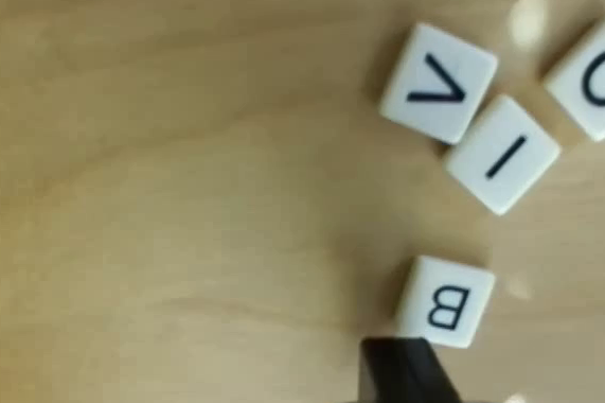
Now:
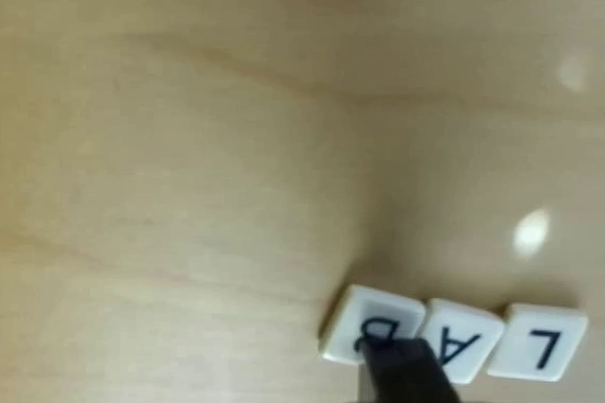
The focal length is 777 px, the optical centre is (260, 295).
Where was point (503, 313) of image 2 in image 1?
out of view
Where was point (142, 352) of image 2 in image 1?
out of view
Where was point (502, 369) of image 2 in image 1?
out of view
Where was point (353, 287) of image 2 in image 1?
out of view
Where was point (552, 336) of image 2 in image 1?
out of view
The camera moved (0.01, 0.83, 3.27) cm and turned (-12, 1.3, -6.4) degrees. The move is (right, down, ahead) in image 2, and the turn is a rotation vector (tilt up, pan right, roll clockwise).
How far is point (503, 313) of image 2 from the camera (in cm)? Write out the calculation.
Match in image 1: out of view, so can't triangulate
Depth ≈ 17.4 cm
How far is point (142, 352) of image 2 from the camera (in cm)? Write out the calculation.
Match in image 1: out of view, so can't triangulate
Depth ≈ 17.3 cm
